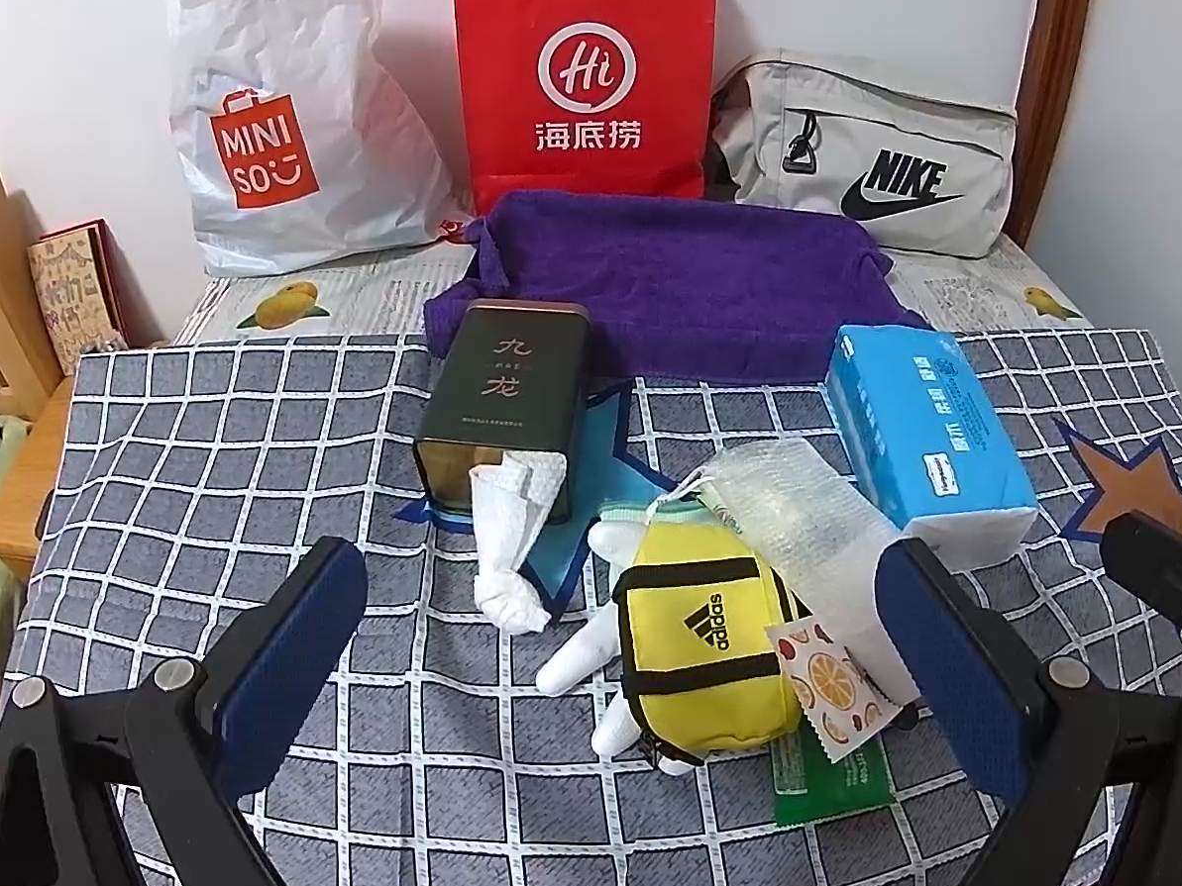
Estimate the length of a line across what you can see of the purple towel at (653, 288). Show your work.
Physical size: about 34.4 cm
Edges: (464, 277), (898, 303)
Size in pixels = sqrt((898 - 464)^2 + (303 - 277)^2) = 435 px
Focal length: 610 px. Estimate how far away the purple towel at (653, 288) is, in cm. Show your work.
Depth = focal length * physical size / size in pixels = 610 * 34.4 / 435 = 48.2 cm
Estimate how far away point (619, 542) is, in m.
0.29
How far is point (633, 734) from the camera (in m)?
0.23
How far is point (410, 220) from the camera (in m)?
0.52
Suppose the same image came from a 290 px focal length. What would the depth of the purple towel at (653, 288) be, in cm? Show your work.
Depth = focal length * physical size / size in pixels = 290 * 34.4 / 435 = 22.9 cm
